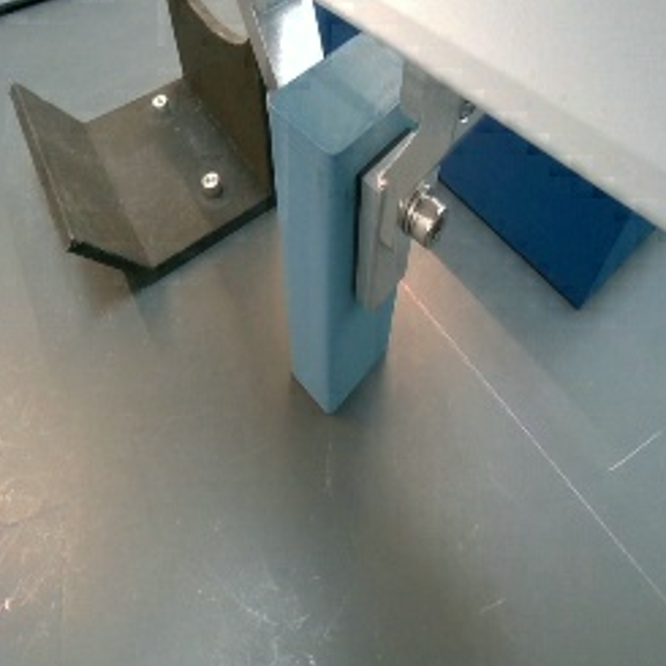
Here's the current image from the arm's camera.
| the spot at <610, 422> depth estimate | 179 mm |
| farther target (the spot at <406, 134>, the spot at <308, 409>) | the spot at <308, 409> |
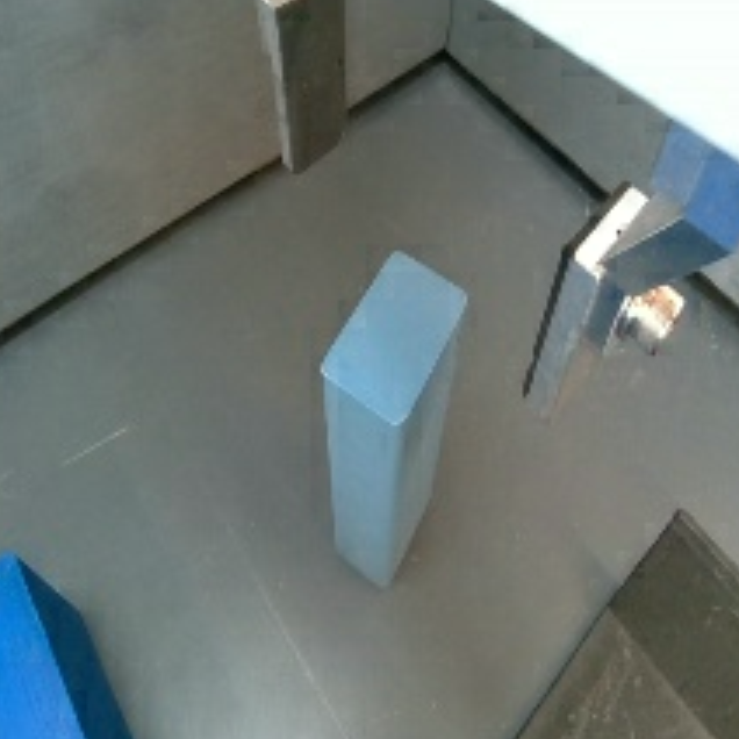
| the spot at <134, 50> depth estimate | 281 mm |
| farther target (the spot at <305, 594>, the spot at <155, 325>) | the spot at <155, 325> |
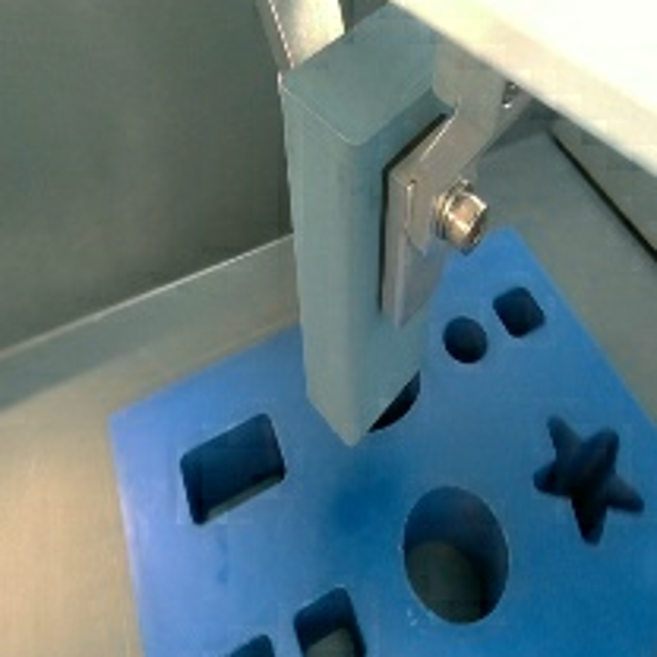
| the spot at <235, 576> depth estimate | 197 mm |
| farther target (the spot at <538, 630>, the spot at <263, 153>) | the spot at <263, 153> |
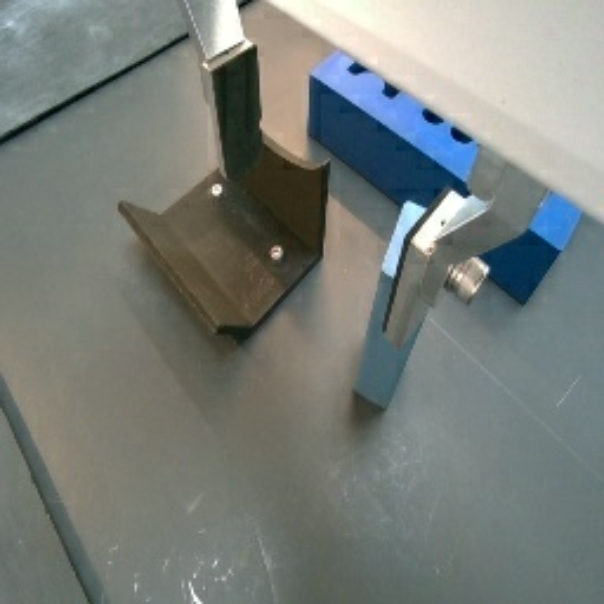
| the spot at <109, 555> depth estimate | 210 mm |
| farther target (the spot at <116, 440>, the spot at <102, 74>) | the spot at <102, 74> |
